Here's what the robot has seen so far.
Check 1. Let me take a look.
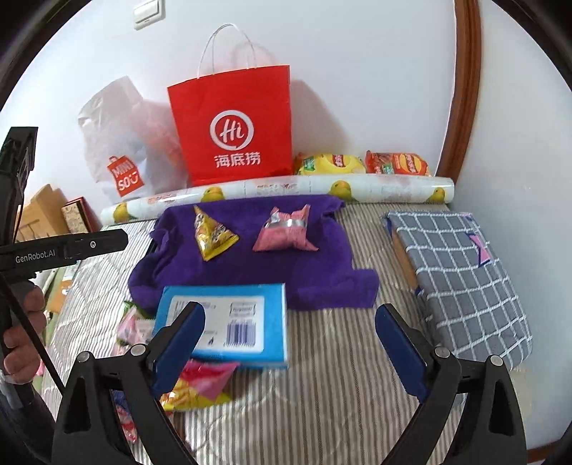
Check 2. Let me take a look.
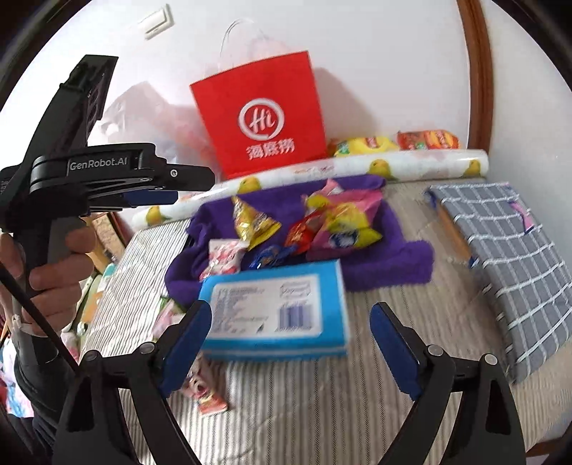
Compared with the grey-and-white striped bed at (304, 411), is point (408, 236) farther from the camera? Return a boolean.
true
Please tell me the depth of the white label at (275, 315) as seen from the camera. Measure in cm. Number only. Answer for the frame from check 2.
19.5
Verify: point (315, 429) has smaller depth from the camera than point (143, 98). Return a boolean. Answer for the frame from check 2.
true
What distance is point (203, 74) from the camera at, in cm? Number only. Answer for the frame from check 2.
38.2
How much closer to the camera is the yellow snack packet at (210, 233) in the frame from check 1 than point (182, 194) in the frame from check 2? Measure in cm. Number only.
9.1
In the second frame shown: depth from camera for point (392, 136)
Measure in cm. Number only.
48.5
